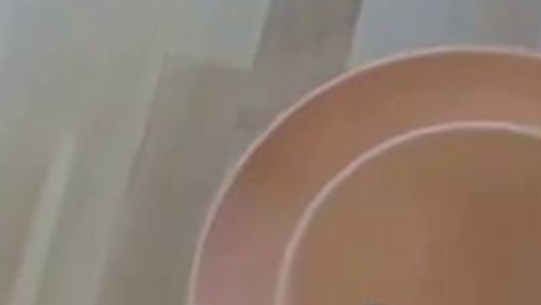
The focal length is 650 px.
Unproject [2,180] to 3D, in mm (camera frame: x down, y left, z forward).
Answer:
(15, 143, 334)

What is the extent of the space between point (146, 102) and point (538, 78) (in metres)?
0.192

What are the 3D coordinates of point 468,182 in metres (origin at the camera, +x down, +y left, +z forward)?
(0.014, -0.087, 0.291)

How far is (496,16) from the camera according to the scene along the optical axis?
13.41 inches

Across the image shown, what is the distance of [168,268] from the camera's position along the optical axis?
1.040 ft

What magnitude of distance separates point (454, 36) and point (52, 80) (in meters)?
0.211

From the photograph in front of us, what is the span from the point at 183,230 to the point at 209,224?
3.6 cm

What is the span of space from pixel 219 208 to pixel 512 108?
14.8 centimetres

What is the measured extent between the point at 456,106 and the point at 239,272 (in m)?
0.131

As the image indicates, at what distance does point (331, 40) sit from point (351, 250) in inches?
4.35

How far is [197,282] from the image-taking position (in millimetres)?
291

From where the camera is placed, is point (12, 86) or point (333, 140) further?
point (12, 86)

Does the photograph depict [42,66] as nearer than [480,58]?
No

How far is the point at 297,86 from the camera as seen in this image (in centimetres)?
33.6

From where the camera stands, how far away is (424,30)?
34.1cm

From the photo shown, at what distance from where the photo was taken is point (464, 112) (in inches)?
12.59

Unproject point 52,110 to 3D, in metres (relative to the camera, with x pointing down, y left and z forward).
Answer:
(-0.022, 0.117, 0.342)

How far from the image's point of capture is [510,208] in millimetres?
296

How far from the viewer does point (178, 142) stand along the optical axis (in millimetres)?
333

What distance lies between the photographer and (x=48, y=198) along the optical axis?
0.330 m
